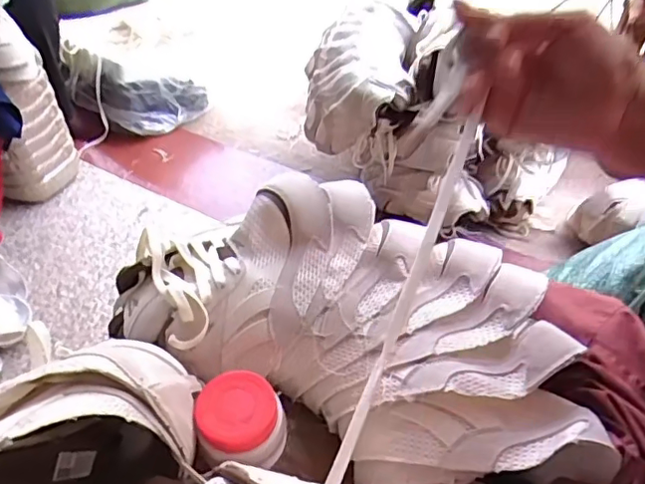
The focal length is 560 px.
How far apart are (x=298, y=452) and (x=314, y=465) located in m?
0.017

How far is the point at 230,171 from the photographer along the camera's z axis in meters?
1.273

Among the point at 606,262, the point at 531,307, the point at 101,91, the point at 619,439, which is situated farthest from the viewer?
the point at 101,91

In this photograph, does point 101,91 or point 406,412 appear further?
point 101,91

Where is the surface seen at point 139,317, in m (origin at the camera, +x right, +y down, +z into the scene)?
(-0.146, 0.060, 0.443)

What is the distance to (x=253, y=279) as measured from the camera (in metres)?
0.445

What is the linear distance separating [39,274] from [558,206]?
1.047 m

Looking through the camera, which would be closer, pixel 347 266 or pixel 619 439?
pixel 619 439

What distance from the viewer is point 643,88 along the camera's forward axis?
1.141 ft

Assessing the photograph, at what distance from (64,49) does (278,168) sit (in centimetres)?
59.9

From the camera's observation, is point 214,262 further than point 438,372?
Yes

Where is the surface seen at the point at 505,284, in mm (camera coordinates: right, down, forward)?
(140, 33, 437)

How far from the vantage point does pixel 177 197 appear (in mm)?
1231

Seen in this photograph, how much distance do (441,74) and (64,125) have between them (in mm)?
1063

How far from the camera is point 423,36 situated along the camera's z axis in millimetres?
1065

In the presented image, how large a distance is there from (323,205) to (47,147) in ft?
3.086

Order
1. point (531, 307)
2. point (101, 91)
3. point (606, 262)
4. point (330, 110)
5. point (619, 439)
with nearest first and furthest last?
1. point (619, 439)
2. point (531, 307)
3. point (606, 262)
4. point (330, 110)
5. point (101, 91)

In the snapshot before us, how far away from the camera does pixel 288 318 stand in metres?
0.433

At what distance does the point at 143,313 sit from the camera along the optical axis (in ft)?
1.454

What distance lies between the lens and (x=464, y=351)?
407 mm

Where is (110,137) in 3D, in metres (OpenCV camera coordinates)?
(-0.523, -0.257, 1.390)

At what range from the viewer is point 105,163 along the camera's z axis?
135.7cm

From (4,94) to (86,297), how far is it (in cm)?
39.4
